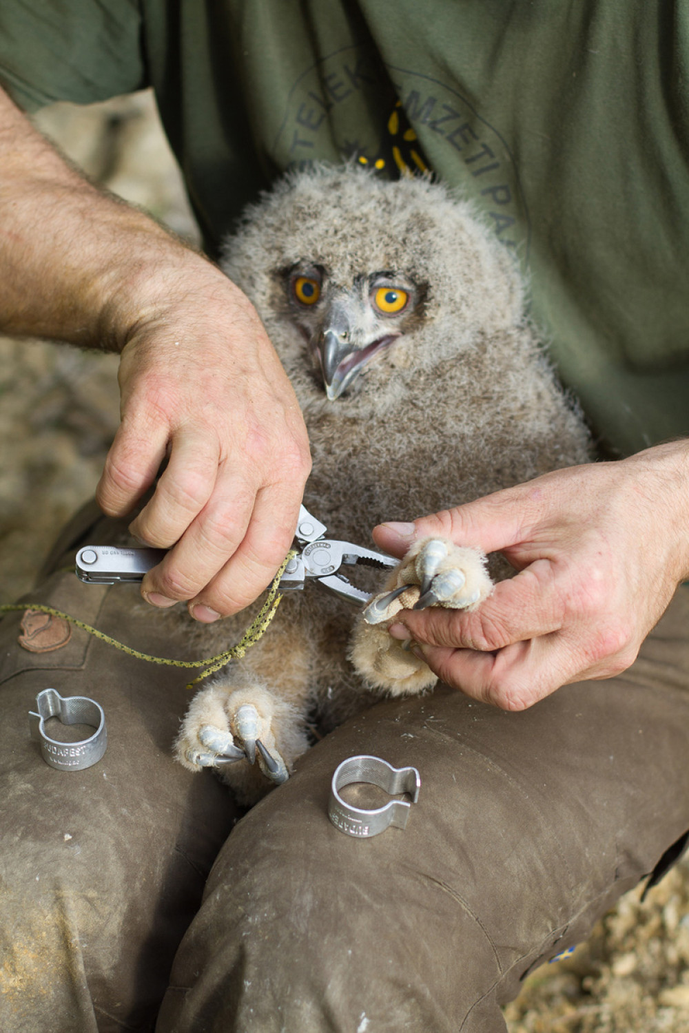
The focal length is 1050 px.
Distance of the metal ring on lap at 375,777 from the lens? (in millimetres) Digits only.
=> 465
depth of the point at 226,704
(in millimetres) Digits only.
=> 515
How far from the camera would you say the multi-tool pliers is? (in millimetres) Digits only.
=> 479
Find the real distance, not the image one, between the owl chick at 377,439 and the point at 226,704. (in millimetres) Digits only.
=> 159
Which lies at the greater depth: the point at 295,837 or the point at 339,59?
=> point at 339,59
